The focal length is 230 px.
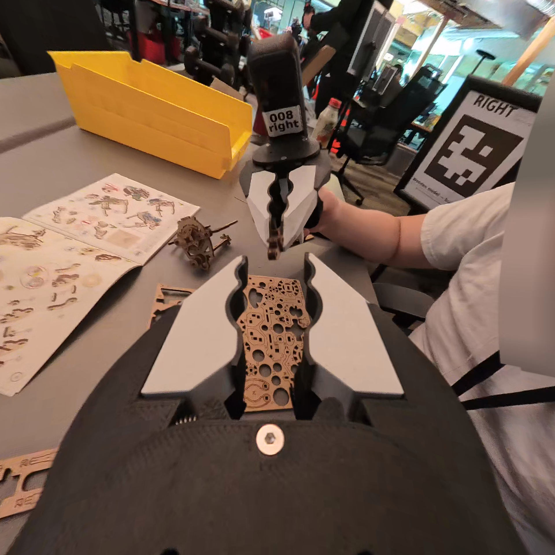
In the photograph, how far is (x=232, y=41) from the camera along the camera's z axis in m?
0.834

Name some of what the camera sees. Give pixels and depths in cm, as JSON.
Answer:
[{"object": "grey worktop", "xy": [45, 144], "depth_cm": 36.3}, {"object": "half-built wooden model", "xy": [195, 240], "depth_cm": 27.7}, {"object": "yellow bin", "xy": [150, 108], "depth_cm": 38.2}, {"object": "open instruction booklet", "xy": [90, 240], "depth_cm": 26.9}]

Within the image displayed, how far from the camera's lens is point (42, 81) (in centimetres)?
50.1

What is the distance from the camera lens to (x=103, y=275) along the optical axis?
0.755ft

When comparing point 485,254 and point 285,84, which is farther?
point 485,254

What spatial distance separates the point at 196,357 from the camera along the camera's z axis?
7.3 cm

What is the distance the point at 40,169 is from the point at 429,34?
7.500m

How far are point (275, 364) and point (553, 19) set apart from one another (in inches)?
249.59

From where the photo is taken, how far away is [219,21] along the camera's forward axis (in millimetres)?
837

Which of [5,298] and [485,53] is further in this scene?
[485,53]

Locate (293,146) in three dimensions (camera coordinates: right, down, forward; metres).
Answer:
(0.017, -0.139, 0.247)

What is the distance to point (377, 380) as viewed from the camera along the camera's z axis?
2.59 inches

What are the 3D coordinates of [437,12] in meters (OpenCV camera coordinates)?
(3.217, -5.316, 4.673)

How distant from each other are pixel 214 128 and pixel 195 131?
0.034 metres

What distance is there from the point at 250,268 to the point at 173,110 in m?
0.295

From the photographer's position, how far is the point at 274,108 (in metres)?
0.232

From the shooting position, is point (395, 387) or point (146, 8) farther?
point (146, 8)

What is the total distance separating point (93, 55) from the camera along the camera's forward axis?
1.374 feet
